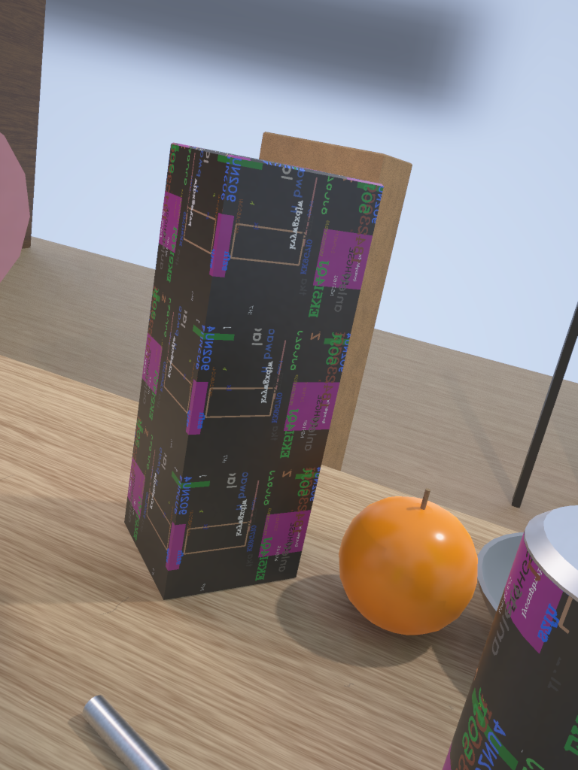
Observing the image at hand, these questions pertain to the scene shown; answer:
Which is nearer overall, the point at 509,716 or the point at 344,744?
the point at 509,716

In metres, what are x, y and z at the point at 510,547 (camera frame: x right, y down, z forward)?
(0.124, 0.091, 0.372)

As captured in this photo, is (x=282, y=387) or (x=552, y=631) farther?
(x=282, y=387)

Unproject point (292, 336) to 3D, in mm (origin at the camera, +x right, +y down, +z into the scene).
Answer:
(2, -21, 293)

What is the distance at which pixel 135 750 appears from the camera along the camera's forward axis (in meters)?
0.225

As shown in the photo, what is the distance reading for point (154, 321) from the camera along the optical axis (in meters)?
0.325

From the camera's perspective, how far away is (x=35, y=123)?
5.065 m

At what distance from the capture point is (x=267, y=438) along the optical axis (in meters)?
0.308

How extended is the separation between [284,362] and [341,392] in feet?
5.203

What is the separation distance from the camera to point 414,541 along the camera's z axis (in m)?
0.299

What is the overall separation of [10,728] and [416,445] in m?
2.721

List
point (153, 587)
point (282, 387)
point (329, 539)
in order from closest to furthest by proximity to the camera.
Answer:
point (282, 387) → point (153, 587) → point (329, 539)

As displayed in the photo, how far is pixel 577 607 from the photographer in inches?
6.43

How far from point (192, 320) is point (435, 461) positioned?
101.15 inches

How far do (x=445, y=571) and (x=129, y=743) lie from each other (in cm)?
14.7

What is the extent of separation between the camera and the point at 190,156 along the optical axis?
0.285 meters

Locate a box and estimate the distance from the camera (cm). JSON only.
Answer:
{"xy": [242, 365], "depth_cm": 28.7}

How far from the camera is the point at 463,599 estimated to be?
304 mm
